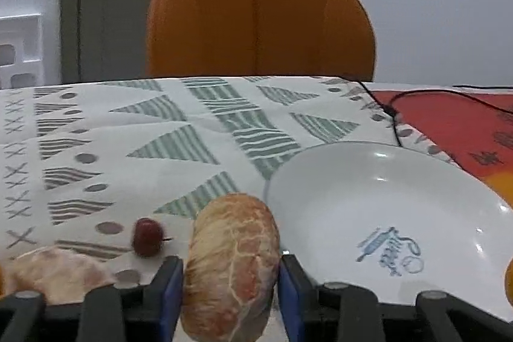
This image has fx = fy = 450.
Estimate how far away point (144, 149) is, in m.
0.402
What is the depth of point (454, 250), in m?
0.318
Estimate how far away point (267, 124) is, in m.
0.473
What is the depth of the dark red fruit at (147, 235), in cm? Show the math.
True size ≈ 2.6 cm
Edges: (145, 257), (150, 219)
Size in the image = √((150 − 145)² + (257 − 219)²) = 38 px
Distance = focal length × true size ÷ size in the image = 450 × 2.6 ÷ 38 = 30.8 cm
